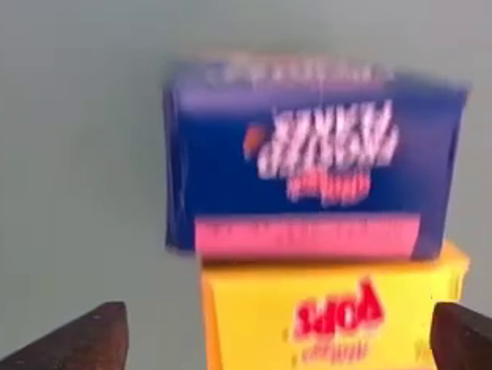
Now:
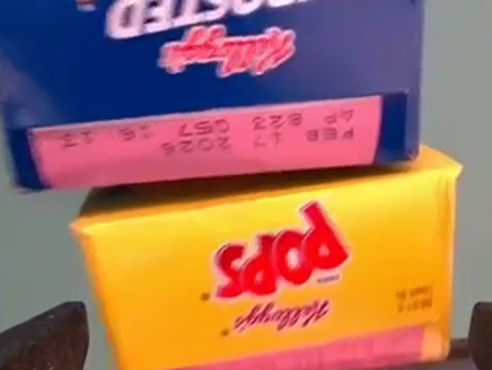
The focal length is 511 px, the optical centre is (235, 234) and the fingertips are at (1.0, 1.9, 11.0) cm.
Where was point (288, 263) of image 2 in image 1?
[345, 318]
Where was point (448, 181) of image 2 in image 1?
[459, 272]
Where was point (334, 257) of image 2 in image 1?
[375, 316]
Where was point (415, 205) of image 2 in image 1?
[434, 286]
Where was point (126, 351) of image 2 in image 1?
[226, 369]
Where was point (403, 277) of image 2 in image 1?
[421, 335]
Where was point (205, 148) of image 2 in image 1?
[302, 239]
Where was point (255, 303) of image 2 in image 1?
[319, 343]
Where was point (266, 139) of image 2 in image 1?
[343, 237]
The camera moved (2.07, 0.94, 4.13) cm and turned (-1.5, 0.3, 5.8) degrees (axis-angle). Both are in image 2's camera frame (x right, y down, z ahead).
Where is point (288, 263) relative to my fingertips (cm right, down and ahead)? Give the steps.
Same point in image 1: (345, 318)
Lens distortion: small
Corrected for the turn = (345, 318) rotated by (1.5, -0.3, -5.8) degrees = (349, 293)
Parallax in x = 349 - 288 = 61 px
Pixels from centre = 349 - 235 = 114 px
Depth = (focal length * move right - pixels from centre * move ahead) / parallax = (511 * 2.07 - 114 * 4.13) / 61 = (1057.77 - 470.82) / 61 = 586.95 / 61 = 9.6 cm
Right of the camera = (x - centre x) * depth / focal length = (288 - 235) * 9.6 / 511 = 1.0 cm
Down from the camera = (y - centre y) * depth / focal length = (263 - 234) * 9.6 / 511 = 0.5 cm
Offset = (right, down, depth) - fingertips = (1.0, 0.5, 9.6) - (1.0, 1.9, 11.0) = (0.0, -1.4, -1.4) cm
Between the fingers? maybe
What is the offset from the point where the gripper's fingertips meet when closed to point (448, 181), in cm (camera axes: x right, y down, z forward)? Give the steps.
Same point in image 1: (459, 272)
Lens distortion: small
Corrected for the turn = (459, 272) rotated by (1.5, -0.3, -5.8) degrees = (458, 236)
Parallax in y = 236 - 181 = 55 px
Pixels from centre = 236 - 234 = 2 px
Depth = (focal length * move down - pixels from centre * move ahead) / parallax = (511 * 0.94 - 2 * 4.13) / 55 = (480.34 - 8.26) / 55 = 472.08 / 55 = 8.6 cm
Right of the camera = (x - centre x) * depth / focal length = (448 - 235) * 8.6 / 511 = 3.6 cm
Down from the camera = (y - centre y) * depth / focal length = (181 - 234) * 8.6 / 511 = -0.9 cm
Offset = (right, down, depth) - fingertips = (3.6, -0.9, 8.6) - (1.0, 1.9, 11.0) = (2.6, -2.8, -2.4) cm
Between the fingers? no
